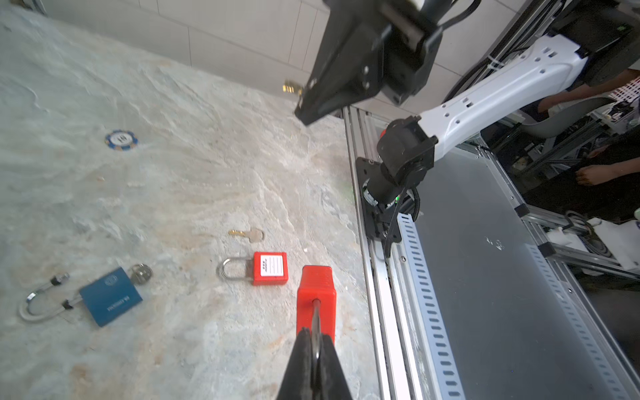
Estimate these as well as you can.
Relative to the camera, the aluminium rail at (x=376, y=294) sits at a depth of 36.0 cm.
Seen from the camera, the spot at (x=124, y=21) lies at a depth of 51.1 cm.
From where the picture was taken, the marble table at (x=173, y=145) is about 38.1 cm away.
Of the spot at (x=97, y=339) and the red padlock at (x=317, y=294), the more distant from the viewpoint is the spot at (x=97, y=339).
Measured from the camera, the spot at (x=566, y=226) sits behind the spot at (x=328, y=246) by 26.4 cm.
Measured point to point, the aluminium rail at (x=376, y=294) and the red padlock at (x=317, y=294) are 27.9 cm apart.
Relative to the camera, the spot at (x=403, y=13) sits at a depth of 15.2 cm.
